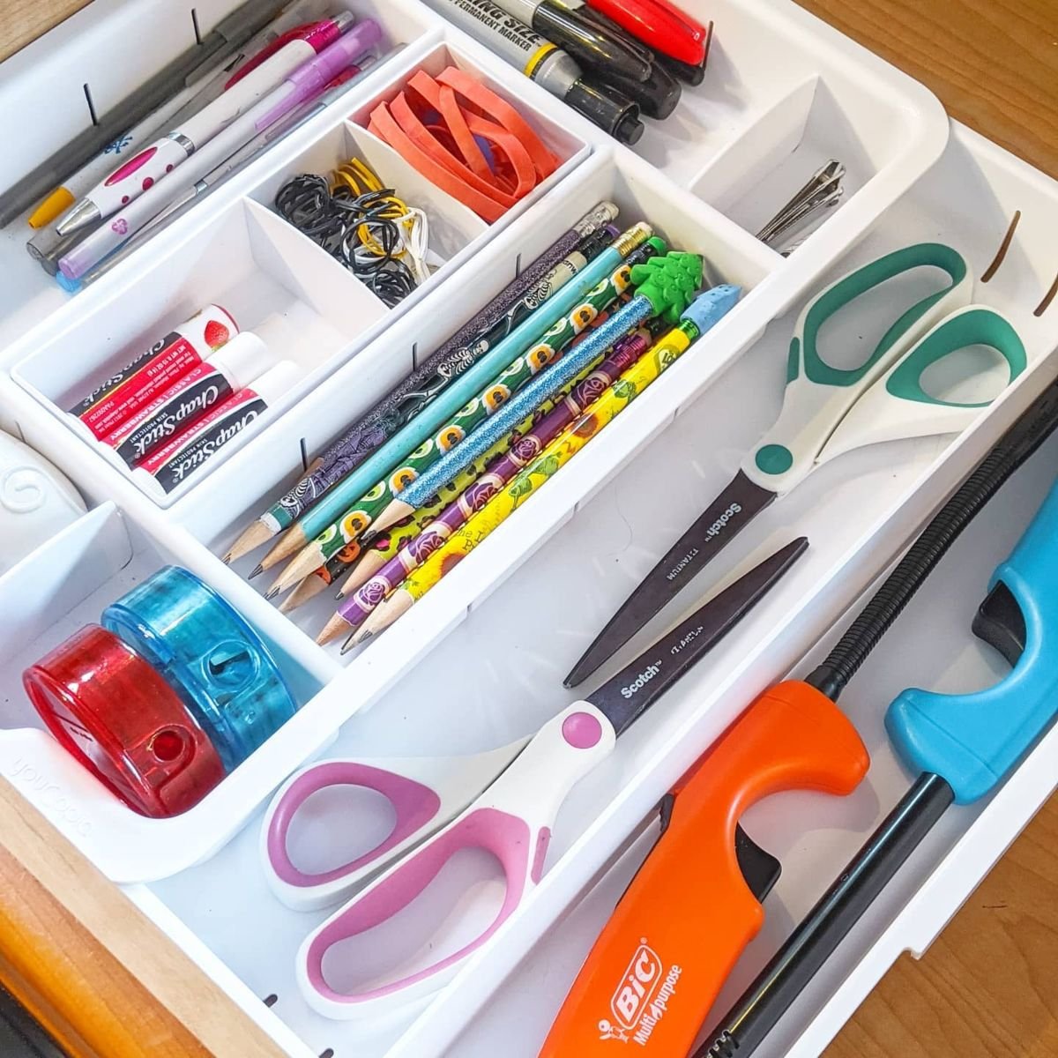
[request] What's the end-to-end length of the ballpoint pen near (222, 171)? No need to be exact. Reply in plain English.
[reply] About 0.15 m.
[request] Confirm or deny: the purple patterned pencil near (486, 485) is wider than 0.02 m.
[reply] No.
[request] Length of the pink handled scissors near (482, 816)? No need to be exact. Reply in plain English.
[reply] around 0.21 m
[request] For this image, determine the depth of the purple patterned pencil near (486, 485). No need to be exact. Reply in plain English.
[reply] 0.72 m or so.
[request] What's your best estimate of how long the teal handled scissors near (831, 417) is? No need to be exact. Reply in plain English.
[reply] Roughly 0.20 m at its longest.
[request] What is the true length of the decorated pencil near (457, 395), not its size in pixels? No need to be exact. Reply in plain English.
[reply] Estimated 0.17 m.
